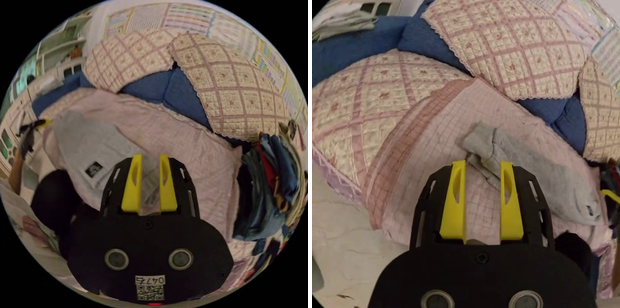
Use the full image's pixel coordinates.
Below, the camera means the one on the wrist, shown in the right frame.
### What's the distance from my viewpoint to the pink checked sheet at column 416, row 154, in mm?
roughly 347 mm

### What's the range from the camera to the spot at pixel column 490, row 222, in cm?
roughly 32.1 cm

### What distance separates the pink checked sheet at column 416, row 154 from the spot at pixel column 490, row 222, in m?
roughly 0.288 m

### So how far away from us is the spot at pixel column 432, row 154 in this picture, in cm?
roughly 36.5 cm

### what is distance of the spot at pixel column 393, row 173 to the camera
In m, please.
roughly 0.298 m

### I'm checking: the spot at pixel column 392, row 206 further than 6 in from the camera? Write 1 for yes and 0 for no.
1

